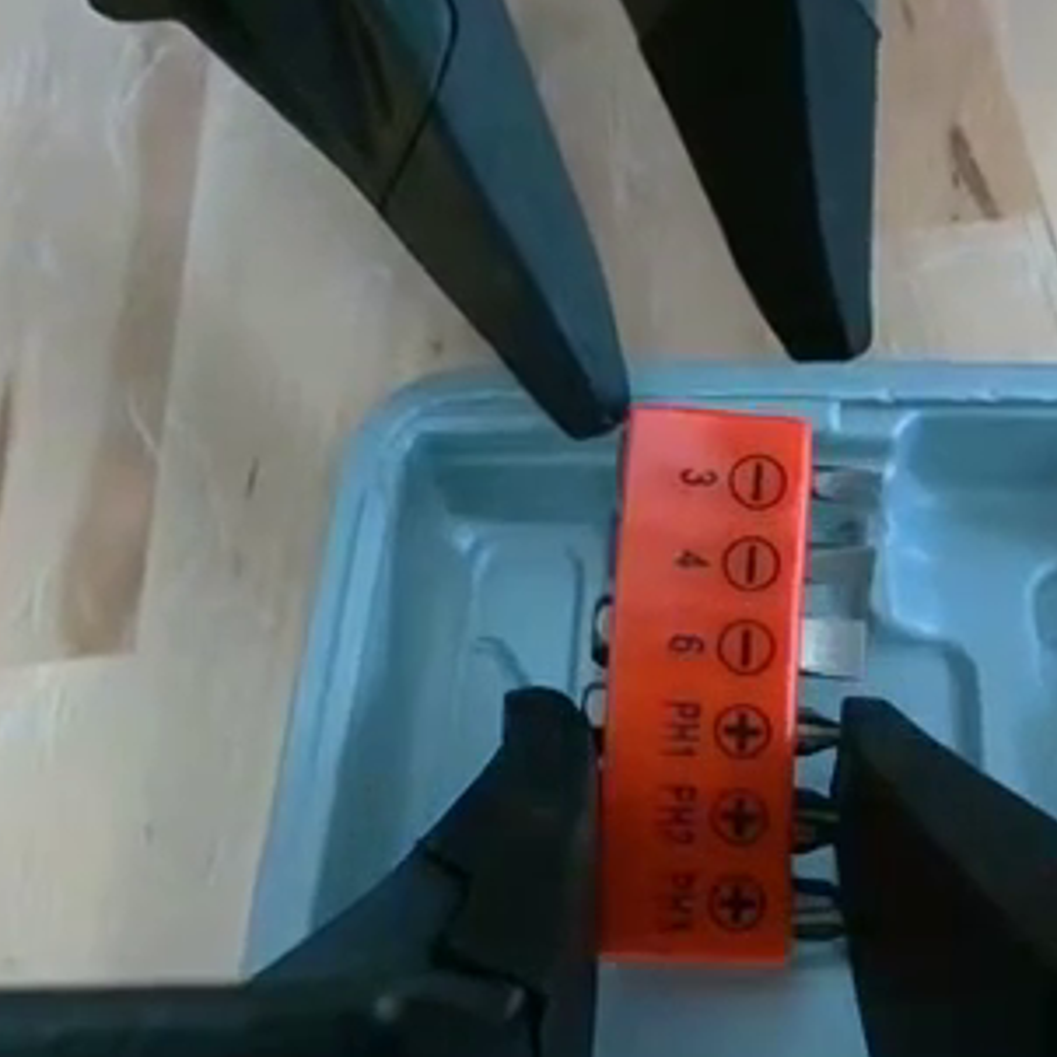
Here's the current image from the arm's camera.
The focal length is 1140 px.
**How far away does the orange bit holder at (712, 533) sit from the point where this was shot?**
4in

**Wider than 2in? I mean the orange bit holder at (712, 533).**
nope

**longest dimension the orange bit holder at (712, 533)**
2in

